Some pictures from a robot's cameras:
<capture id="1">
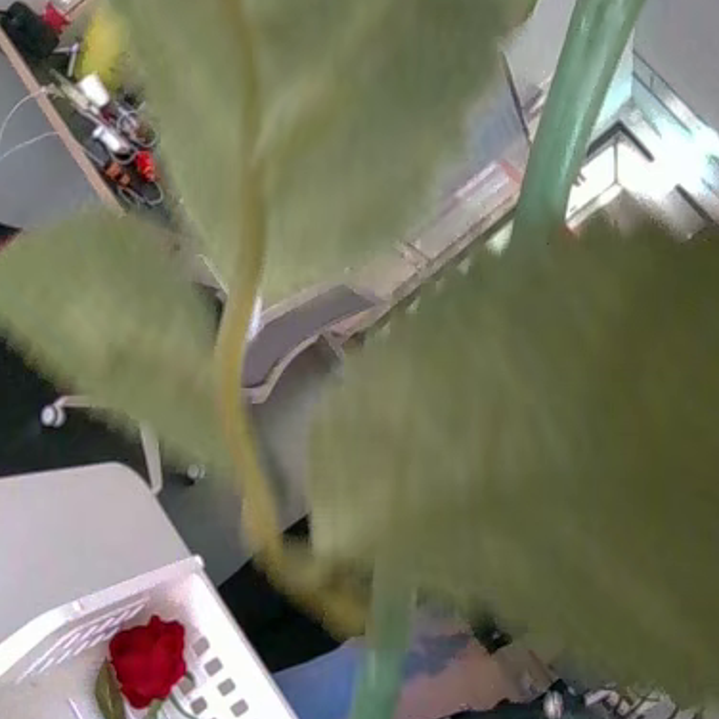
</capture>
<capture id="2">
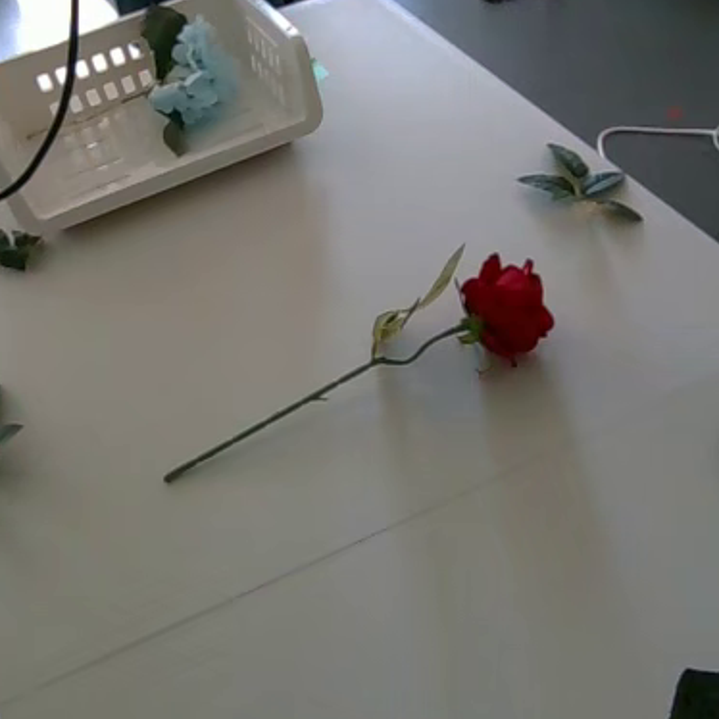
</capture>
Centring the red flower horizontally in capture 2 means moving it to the left.
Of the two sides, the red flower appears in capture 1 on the left.
